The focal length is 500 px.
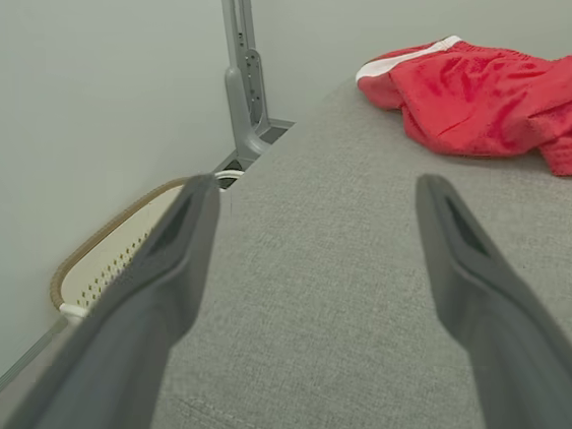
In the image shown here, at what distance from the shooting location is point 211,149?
2.980 feet

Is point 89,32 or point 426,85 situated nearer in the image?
point 426,85

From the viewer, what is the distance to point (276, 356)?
0.271 meters

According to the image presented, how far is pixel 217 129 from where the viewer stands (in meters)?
0.915

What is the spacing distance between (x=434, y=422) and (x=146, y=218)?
59.3 centimetres

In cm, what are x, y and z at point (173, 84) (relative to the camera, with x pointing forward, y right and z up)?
(76.9, -17.7, 20.4)

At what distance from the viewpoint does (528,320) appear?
72mm

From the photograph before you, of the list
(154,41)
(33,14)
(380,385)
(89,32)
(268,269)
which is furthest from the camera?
(154,41)

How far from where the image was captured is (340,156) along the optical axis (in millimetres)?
406

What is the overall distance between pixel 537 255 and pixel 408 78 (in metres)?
0.186

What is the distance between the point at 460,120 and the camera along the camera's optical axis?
1.289ft

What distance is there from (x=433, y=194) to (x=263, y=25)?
960 mm

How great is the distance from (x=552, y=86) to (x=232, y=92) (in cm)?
67.1

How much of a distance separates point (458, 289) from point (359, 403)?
0.599ft

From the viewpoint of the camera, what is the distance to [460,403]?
23.9cm

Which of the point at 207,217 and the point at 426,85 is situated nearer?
the point at 207,217

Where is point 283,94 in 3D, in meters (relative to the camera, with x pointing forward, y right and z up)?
(1.052, -0.003, 0.259)

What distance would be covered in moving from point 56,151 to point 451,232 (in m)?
0.594

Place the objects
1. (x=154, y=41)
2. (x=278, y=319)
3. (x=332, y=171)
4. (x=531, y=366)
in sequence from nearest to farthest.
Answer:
(x=531, y=366) < (x=278, y=319) < (x=332, y=171) < (x=154, y=41)

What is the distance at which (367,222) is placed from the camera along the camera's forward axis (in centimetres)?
33.2

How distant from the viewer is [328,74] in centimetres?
97.7

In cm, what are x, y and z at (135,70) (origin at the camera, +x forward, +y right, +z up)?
(68.6, -21.1, 20.2)
